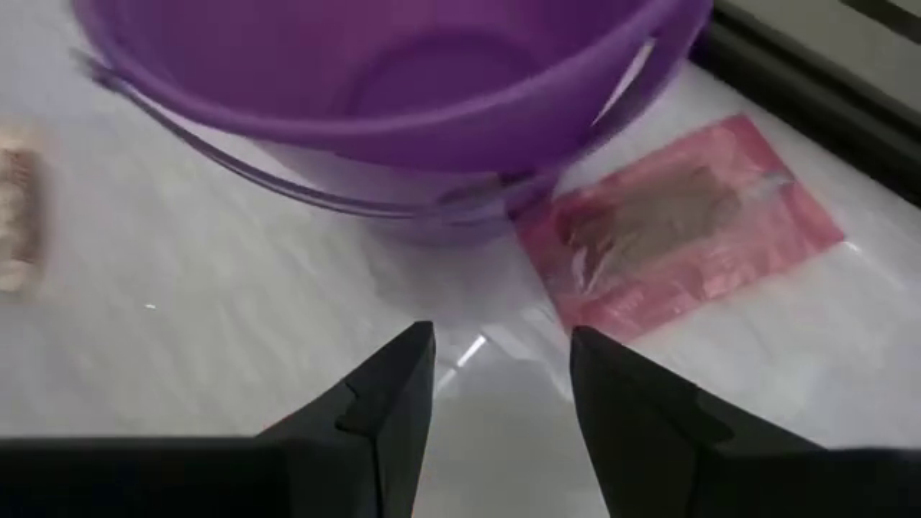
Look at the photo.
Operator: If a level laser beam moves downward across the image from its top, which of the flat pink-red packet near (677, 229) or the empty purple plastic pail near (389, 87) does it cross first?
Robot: the empty purple plastic pail
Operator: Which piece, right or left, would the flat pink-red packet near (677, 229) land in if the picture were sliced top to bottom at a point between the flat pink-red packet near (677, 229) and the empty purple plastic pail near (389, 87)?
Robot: right
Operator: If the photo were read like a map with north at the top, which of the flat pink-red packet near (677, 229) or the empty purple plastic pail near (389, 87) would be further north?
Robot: the empty purple plastic pail
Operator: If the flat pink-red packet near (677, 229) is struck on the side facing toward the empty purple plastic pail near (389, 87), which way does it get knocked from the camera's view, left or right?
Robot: right
